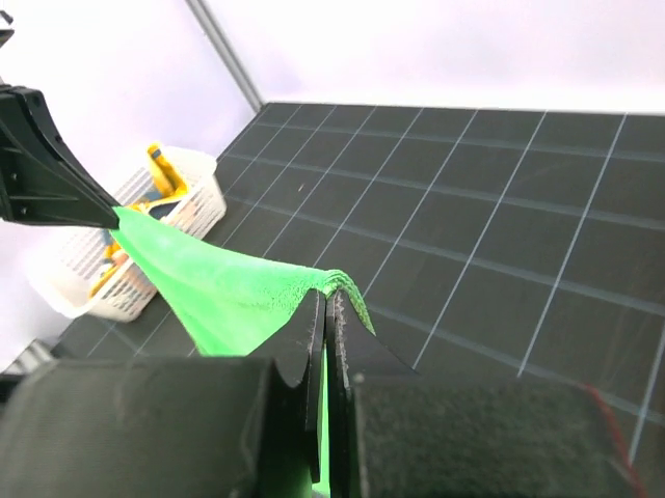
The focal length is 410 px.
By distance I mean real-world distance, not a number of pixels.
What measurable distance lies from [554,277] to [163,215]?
67.0 cm

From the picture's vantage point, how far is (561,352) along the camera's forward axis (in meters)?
0.414

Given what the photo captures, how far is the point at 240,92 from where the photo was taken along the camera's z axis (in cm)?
102.1

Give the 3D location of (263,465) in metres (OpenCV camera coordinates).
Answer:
(-0.007, 0.021, 0.040)

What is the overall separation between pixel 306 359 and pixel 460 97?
73.7 cm

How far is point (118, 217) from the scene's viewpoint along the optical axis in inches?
13.24

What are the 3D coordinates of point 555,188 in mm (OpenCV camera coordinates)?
(292, -80, 533)

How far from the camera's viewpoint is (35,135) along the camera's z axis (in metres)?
0.317

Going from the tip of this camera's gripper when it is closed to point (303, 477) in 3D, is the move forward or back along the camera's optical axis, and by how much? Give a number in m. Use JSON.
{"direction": "back", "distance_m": 0.076}

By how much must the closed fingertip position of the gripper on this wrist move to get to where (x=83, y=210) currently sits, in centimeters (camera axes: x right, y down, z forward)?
(-20.5, -5.0, 18.5)

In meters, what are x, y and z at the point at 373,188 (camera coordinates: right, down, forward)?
(0.065, -0.099, 0.670)

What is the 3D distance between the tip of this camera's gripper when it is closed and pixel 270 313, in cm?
4.0

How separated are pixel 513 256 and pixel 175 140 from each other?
765 millimetres

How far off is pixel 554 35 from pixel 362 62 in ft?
1.115

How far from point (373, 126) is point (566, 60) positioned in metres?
0.327

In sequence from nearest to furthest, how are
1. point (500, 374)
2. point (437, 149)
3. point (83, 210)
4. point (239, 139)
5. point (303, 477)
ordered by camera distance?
1. point (303, 477)
2. point (83, 210)
3. point (500, 374)
4. point (437, 149)
5. point (239, 139)

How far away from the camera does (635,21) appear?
501mm

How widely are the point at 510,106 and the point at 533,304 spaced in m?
0.369

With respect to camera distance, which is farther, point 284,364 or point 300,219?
point 300,219

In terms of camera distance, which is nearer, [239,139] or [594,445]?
[594,445]

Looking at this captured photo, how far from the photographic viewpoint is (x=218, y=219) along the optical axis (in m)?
0.791

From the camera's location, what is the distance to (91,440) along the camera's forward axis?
30mm

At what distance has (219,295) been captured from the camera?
0.206 m

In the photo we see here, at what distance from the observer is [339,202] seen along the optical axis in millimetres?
682

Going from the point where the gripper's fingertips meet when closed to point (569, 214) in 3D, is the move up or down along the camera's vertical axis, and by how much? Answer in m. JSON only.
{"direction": "up", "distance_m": 0.061}

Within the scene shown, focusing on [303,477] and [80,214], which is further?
[80,214]

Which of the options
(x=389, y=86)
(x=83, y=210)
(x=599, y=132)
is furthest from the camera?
(x=389, y=86)
